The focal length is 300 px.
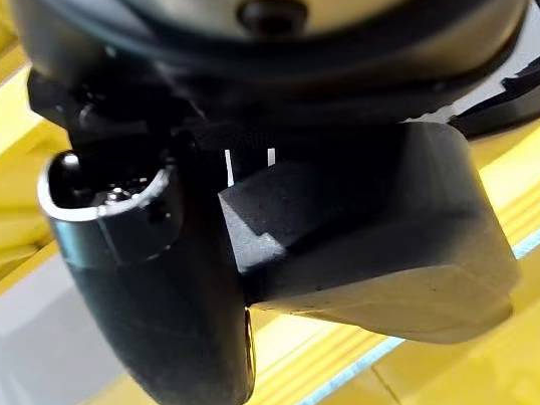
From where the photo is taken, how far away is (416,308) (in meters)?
0.09

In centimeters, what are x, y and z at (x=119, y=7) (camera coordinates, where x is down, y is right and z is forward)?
(-2.9, -2.2, 4.6)

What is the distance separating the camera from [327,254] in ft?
0.26

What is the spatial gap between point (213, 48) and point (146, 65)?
0.040 feet

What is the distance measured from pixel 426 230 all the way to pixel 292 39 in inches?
2.11

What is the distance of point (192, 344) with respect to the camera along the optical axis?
0.219ft

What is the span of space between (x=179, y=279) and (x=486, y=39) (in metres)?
0.07

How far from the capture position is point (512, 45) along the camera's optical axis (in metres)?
0.06

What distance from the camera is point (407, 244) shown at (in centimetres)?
7.5

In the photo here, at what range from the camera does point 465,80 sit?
5.9 centimetres

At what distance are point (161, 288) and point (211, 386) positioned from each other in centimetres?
3.2

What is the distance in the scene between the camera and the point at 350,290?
7.9cm

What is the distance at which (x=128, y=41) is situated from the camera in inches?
1.97

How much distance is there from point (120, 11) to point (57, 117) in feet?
0.09

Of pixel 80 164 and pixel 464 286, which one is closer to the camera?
pixel 80 164

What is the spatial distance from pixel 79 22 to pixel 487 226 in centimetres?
9.9

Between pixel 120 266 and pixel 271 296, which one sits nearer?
pixel 120 266

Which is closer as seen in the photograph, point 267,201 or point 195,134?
point 195,134

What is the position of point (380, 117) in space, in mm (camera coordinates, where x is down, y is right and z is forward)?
(-17, 22, 64)

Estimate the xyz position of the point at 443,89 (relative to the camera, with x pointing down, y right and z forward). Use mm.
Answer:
(-21, 33, 60)

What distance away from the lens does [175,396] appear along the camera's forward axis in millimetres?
71
